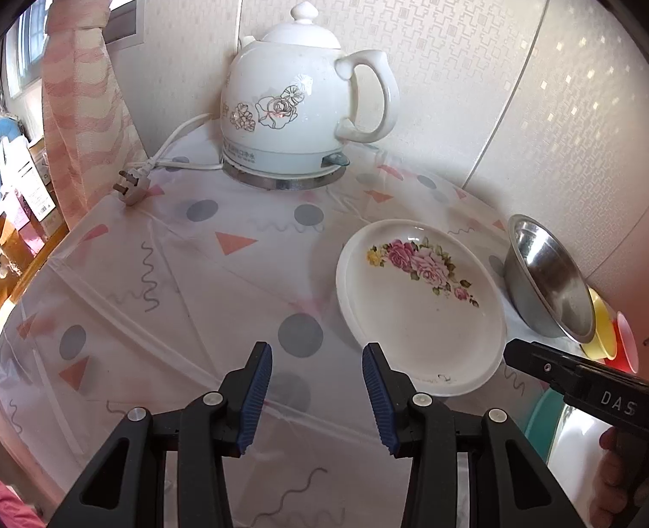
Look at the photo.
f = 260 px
Operator: What's the z-distance of pixel (457, 382) from the camera?
Robot: 150 millimetres
Operator: Roughly how far is pixel (275, 485) from pixel (352, 220) in the actual scene?
Robot: 226 millimetres
Operator: Less than 300 millimetres between the lens and the white ceramic kettle @ (301, 97)?
Robot: yes
Operator: need distance pixel (371, 464) to the white ceramic kettle @ (301, 97)
Robot: 279 millimetres
Operator: Which sits in front relative to the camera, pixel (352, 220) or pixel (333, 92)?
Robot: pixel (333, 92)
Operator: Please report the distance between the lens and pixel (254, 86).
Robot: 186 millimetres
Operator: Estimate the camera's range to pixel (533, 337).
Robot: 210 millimetres
